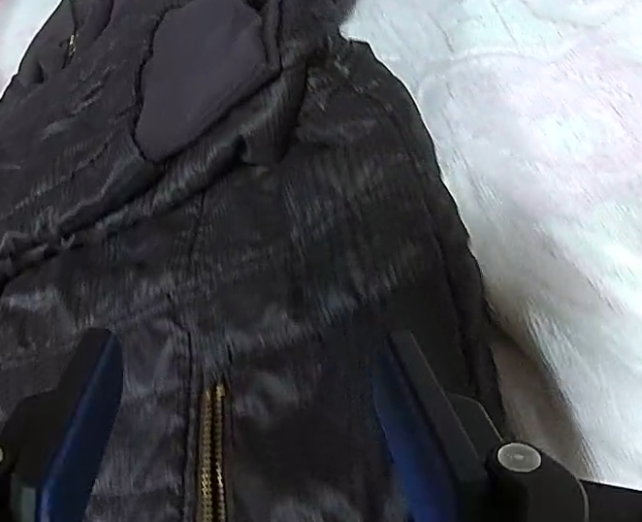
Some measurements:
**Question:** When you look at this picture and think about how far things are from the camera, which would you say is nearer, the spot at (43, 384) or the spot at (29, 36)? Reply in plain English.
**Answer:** The spot at (43, 384) is nearer the lens.

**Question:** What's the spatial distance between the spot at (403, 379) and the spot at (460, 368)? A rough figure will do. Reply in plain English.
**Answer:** 6 cm or so.

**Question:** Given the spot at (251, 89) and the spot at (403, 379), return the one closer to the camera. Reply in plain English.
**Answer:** the spot at (403, 379)

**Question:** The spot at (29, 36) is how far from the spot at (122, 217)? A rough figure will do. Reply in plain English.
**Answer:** It comes to 49 cm.

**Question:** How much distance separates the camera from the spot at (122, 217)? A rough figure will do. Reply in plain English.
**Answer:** It's roughly 28 cm from the lens.

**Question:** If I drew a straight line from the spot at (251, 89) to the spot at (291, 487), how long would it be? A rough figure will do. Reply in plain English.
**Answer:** Best guess: 15 cm.

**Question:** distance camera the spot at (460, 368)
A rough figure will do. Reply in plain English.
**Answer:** About 15 cm from the camera.

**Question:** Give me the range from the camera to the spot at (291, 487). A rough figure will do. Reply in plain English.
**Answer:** Looks like 17 cm.

